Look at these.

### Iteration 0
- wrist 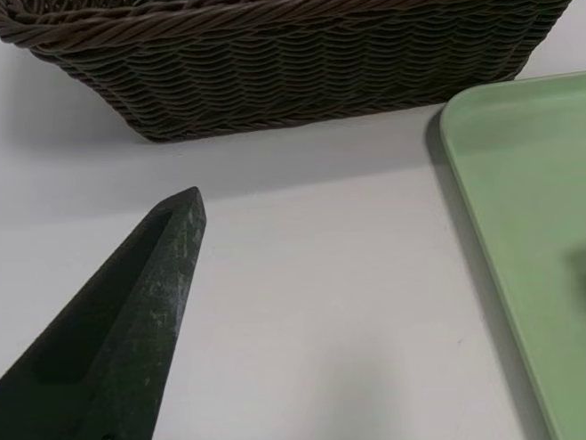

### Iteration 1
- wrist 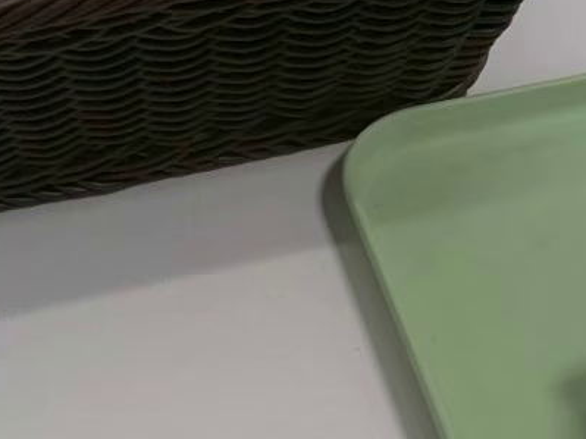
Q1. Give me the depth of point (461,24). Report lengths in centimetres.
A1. approximately 31.2 cm

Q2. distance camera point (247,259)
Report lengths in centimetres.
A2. approximately 31.7 cm

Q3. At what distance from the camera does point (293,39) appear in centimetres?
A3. approximately 29.6 cm

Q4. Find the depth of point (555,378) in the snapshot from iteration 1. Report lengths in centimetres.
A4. approximately 27.4 cm

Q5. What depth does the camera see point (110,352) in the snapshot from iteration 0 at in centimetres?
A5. approximately 8.1 cm

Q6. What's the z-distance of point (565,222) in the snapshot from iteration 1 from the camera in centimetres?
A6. approximately 31.7 cm

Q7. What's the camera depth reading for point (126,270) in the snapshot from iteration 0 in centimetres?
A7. approximately 9.7 cm

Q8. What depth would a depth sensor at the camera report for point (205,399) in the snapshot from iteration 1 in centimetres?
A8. approximately 27.8 cm

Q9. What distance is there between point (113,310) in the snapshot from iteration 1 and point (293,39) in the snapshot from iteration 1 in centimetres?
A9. approximately 10.2 cm

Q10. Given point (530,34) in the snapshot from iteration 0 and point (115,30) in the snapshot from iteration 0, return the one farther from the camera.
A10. point (530,34) in the snapshot from iteration 0

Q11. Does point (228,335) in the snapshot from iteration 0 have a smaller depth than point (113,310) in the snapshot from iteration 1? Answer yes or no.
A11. yes

